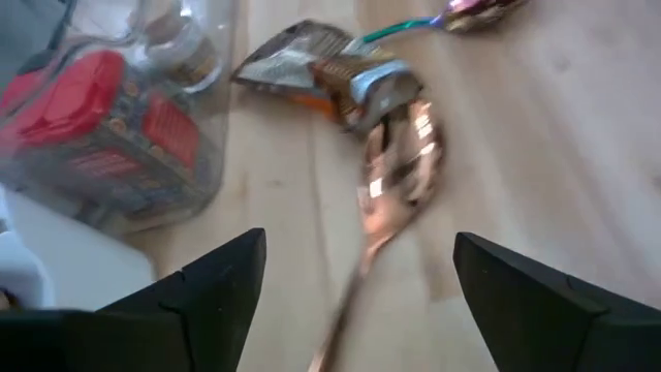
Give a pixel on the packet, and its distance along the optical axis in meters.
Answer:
(331,66), 0.179 meters

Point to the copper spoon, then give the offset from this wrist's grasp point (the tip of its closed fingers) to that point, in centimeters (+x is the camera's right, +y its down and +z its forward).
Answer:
(398,180), offset (2.0, -2.2, 4.5)

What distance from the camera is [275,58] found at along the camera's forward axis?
219 mm

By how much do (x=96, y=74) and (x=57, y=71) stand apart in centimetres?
2.8

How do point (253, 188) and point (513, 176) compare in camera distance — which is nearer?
point (513, 176)

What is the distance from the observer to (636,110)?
15.2 centimetres

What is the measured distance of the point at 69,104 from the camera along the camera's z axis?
0.14 m

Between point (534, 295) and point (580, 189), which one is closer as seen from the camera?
point (534, 295)

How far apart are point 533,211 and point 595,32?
10.9 cm

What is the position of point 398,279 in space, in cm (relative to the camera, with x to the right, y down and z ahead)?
(3.0, 4.1, 15.2)

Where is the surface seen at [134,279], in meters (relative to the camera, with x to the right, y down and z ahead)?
(-0.096, 0.045, 0.164)

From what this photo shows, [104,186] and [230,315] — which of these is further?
[104,186]

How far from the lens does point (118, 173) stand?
0.17 metres

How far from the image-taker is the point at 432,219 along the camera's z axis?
0.522ft

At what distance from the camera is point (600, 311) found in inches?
2.30

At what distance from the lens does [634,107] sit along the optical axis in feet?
0.50

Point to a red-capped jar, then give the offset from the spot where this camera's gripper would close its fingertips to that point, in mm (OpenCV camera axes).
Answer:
[98, 115], offset (-109, -49, 33)

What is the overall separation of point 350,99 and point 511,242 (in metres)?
0.10

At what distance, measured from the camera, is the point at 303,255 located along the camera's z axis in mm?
171

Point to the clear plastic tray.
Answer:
(208, 94)

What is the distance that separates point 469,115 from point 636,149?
7.1 centimetres
